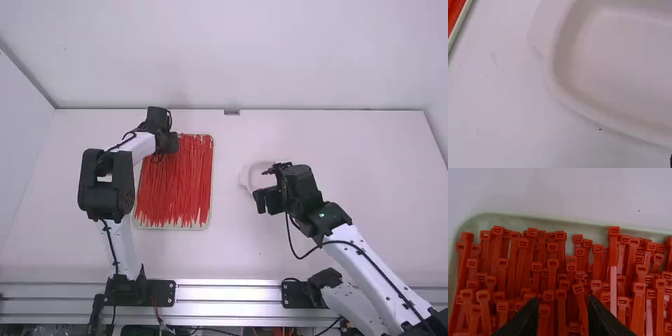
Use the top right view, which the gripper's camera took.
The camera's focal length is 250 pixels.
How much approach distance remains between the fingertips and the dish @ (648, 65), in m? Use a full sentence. The remaining forward travel before the fingers are even with the dish @ (648, 65) is 0.16 m.
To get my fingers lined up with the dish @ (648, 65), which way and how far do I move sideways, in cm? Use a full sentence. The off-center distance of the dish @ (648, 65) from the gripper centerline is 10 cm to the right.
